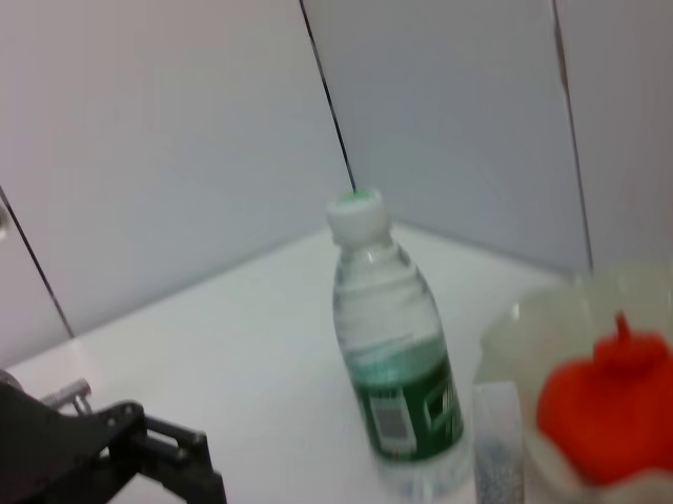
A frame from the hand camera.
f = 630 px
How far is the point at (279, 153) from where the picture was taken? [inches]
It's roughly 32.3 in from the lens.
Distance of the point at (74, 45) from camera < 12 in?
No.
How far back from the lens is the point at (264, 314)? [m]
About 0.675 m from the camera.
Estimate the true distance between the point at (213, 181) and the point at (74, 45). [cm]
21.2 cm or so.
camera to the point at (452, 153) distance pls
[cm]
The point at (452, 153) sits about 64.2 cm away.
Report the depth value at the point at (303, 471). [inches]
Its depth is about 16.8 in.
